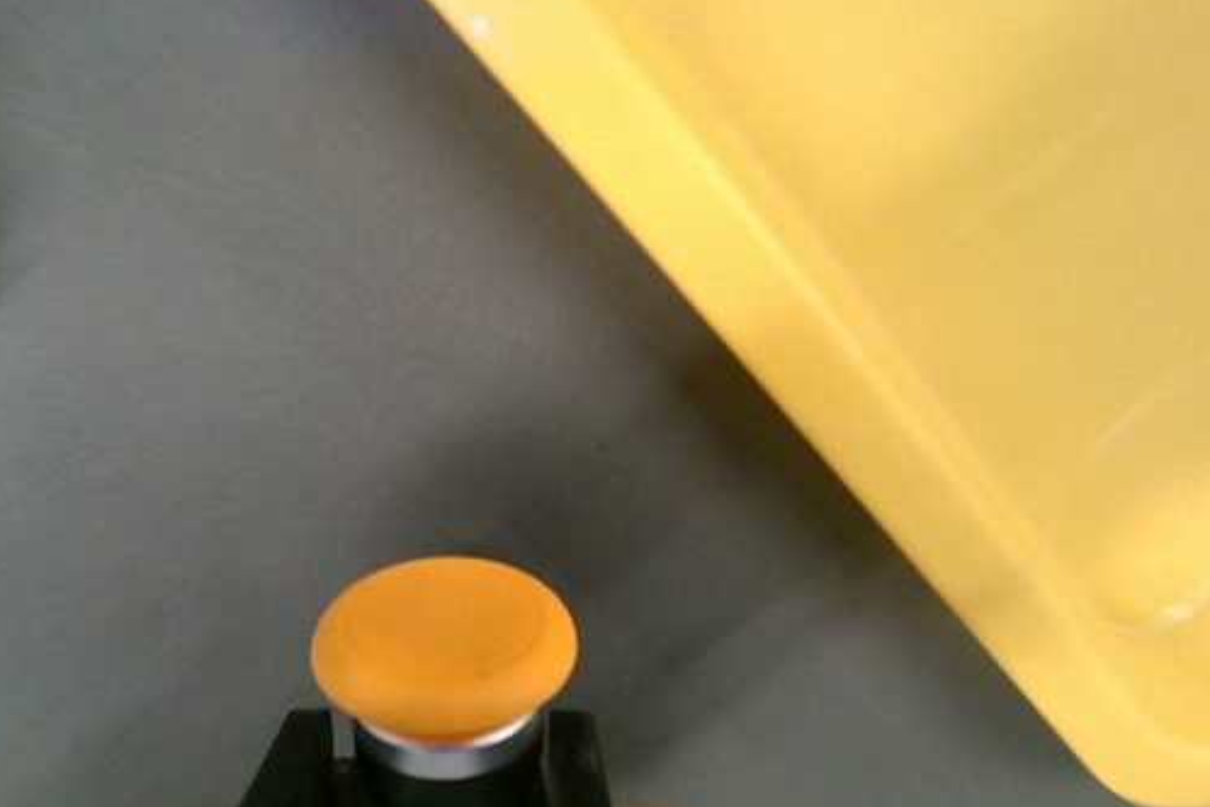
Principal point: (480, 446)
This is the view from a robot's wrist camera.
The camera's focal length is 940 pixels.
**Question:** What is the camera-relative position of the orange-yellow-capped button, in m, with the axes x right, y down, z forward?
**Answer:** (-0.005, 0.030, 0.139)

